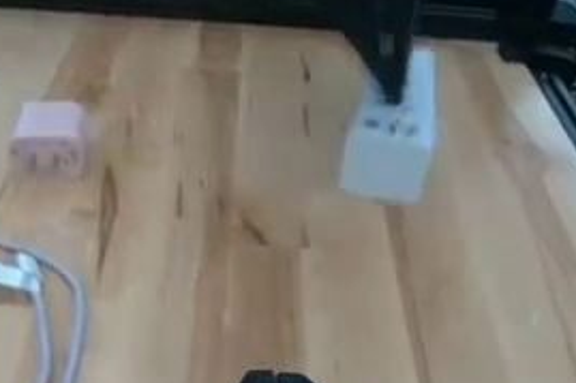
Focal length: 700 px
<question>A box must be placed so both the white power strip and the small pink charger block seen at x=48, y=146 are to its right in the image. Which one should it sit just beside, the white power strip or the small pink charger block seen at x=48, y=146?</question>
<answer>the small pink charger block</answer>
<question>If the arm slides the white power strip to the right in the image, does that move it away from or toward the small pink charger block seen at x=48, y=146?</question>
<answer>away from</answer>
